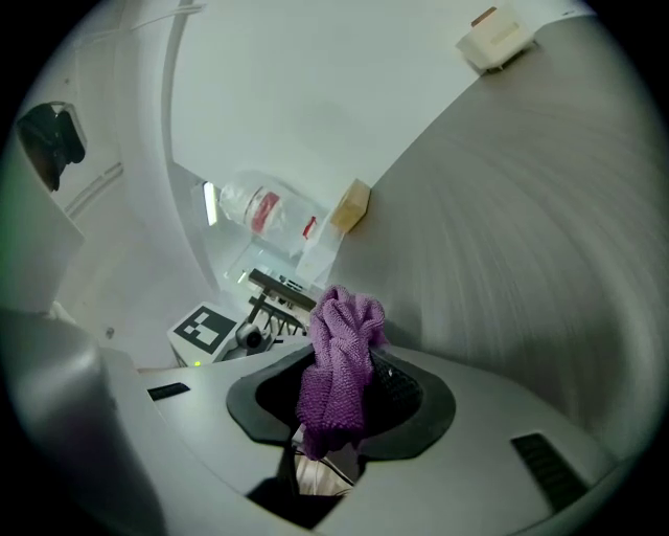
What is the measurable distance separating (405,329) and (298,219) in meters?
0.631

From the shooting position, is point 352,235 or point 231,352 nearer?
point 231,352

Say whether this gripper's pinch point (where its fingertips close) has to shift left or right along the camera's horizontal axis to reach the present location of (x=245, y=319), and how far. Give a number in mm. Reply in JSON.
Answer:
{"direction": "left", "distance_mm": 104}

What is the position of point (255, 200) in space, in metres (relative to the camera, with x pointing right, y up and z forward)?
(-0.353, 0.268, 0.584)

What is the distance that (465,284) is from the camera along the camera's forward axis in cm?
11.1

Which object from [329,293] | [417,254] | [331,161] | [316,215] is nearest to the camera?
[329,293]

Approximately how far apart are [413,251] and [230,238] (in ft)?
15.534

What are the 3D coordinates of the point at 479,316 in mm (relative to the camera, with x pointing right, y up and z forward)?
(99, -37, 88)

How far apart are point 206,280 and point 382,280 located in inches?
143.08

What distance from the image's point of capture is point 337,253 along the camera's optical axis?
564mm

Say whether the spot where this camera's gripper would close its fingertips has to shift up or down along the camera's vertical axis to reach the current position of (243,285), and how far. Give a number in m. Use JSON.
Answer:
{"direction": "down", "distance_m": 0.501}

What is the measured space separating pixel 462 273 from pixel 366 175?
0.640m

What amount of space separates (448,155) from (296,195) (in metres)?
0.654

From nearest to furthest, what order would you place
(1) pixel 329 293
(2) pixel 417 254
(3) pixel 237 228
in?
(1) pixel 329 293 → (2) pixel 417 254 → (3) pixel 237 228

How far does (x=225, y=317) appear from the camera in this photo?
151mm

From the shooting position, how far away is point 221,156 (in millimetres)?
653

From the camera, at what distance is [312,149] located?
58.0 cm

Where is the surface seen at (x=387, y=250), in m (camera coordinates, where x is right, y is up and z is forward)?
(0.079, 0.024, 0.260)

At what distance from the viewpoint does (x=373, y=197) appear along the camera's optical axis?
0.535 meters

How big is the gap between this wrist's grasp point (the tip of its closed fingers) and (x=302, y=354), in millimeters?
29

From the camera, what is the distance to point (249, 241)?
4186 mm

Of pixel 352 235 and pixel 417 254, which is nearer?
pixel 417 254

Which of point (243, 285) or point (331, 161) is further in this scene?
point (243, 285)

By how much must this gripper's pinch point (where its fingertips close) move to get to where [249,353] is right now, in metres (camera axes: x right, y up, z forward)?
(-0.089, -0.041, 0.034)

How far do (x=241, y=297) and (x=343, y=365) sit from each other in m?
4.636

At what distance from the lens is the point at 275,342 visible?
177 mm

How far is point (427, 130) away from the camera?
1.291 ft
